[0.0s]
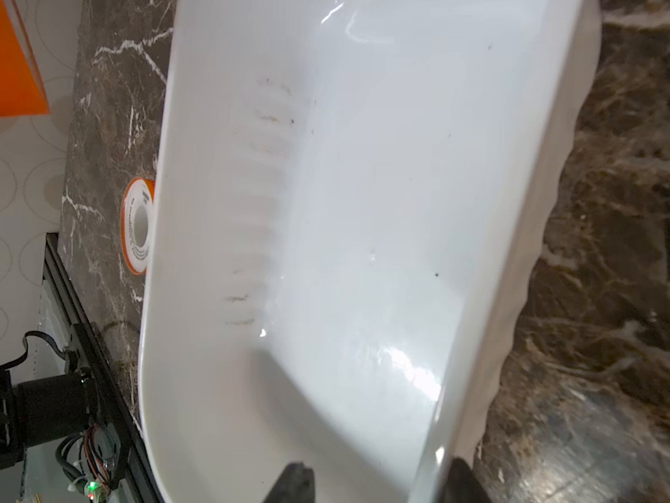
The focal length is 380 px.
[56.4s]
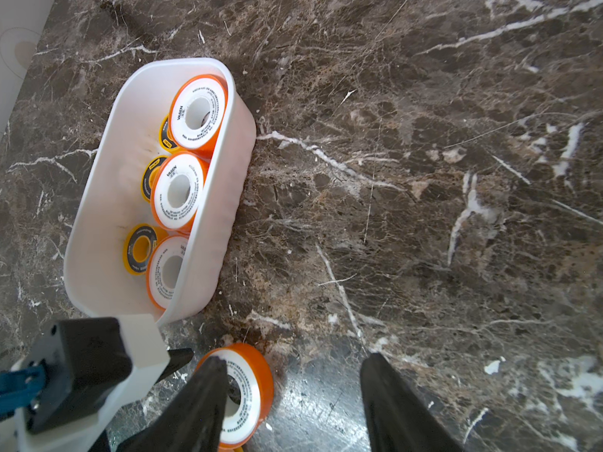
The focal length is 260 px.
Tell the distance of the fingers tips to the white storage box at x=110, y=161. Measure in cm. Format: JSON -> {"answer_cm": 30.1}
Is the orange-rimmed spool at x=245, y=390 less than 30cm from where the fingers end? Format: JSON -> {"answer": true}
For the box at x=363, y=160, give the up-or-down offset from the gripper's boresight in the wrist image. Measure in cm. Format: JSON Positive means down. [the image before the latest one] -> {"down_cm": -5.0}
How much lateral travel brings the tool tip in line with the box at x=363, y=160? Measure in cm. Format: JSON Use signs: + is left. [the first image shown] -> {"left_cm": 0.6}
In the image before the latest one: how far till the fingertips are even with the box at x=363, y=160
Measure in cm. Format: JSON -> {"answer_cm": 11.0}
